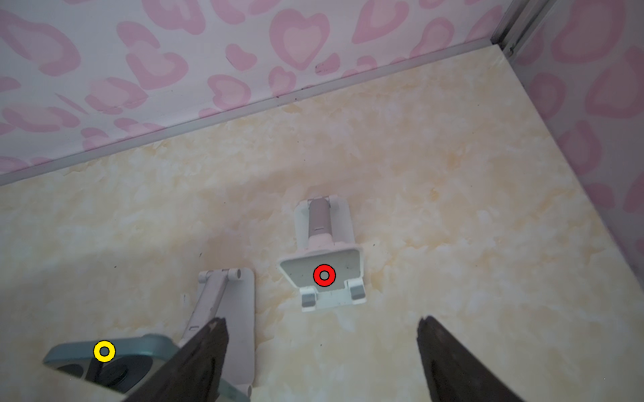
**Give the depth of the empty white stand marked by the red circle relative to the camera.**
about 19.5 cm

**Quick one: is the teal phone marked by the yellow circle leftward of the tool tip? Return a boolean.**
true

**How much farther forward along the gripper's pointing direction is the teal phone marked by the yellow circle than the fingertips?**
about 1.1 cm

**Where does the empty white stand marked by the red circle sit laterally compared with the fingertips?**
0.6 cm right

